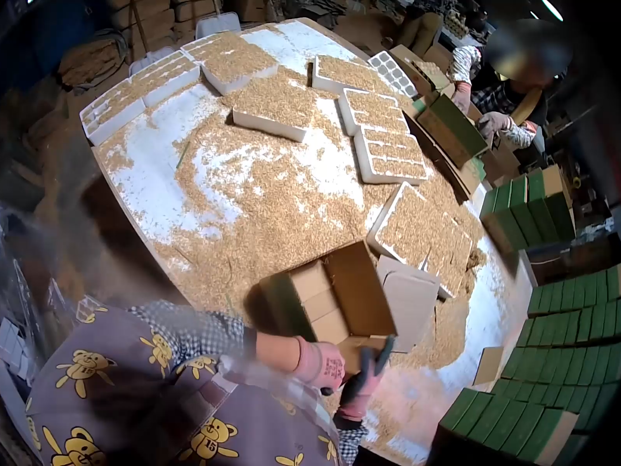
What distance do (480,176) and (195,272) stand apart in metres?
1.16

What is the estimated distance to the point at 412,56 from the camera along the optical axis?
128.8cm

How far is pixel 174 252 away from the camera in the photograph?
552 mm

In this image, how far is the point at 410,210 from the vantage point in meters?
0.68

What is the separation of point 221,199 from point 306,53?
2.559 ft

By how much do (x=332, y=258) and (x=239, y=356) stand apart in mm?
357

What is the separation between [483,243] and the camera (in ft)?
2.78

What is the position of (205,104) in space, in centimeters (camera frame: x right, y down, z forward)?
(-34.7, -44.2, 66.7)

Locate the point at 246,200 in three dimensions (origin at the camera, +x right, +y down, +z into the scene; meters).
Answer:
(-0.175, -0.090, 0.633)

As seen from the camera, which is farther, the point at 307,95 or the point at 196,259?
the point at 307,95

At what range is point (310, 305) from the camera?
0.62 m

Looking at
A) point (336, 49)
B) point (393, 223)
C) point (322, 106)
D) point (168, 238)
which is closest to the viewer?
point (168, 238)

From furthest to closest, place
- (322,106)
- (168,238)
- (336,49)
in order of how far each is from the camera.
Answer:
(336,49) > (322,106) > (168,238)

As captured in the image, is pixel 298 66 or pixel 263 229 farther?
pixel 298 66

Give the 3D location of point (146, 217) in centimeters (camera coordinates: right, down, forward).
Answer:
(-45.3, -4.4, 54.8)

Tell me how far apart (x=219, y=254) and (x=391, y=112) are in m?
0.76

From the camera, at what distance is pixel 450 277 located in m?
0.67

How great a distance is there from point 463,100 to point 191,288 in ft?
3.64

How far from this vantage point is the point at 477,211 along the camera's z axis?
88.9cm

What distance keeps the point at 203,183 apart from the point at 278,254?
11.51 inches

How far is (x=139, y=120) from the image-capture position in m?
0.59

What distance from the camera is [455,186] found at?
82.6 centimetres

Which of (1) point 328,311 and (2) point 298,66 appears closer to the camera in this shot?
(1) point 328,311
